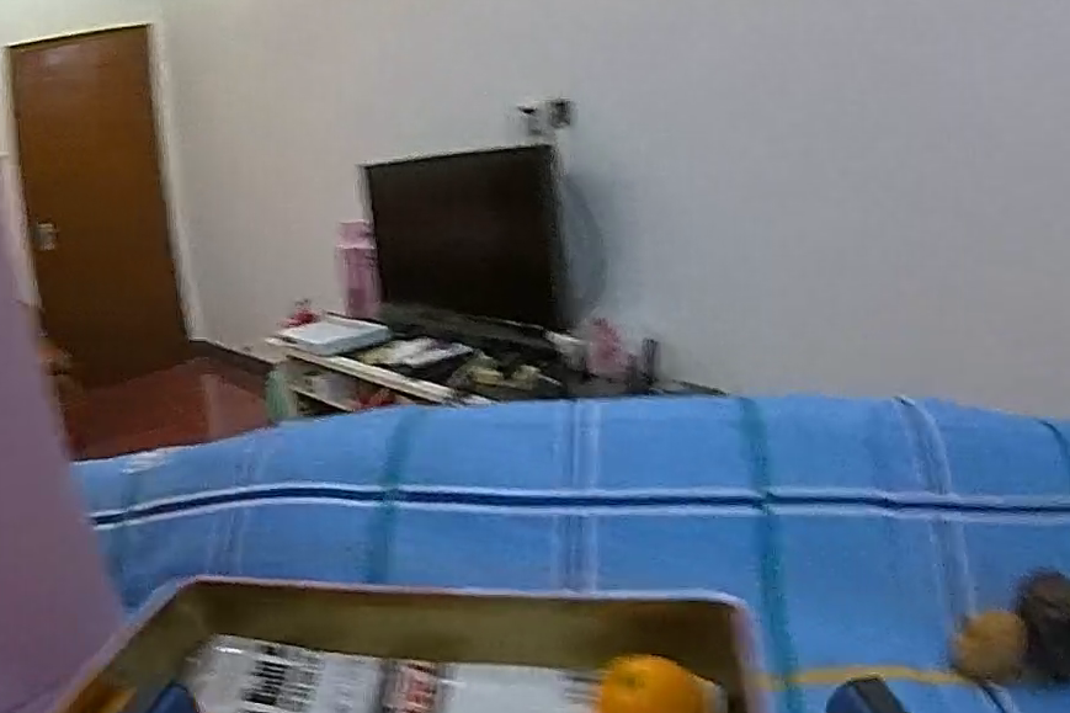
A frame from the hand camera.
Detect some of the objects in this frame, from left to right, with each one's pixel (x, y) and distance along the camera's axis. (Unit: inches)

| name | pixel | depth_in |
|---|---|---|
| brown wooden door | [89, 154] | 136.3 |
| black television | [478, 234] | 71.8 |
| small yellow-brown fruit | [989, 647] | 9.0 |

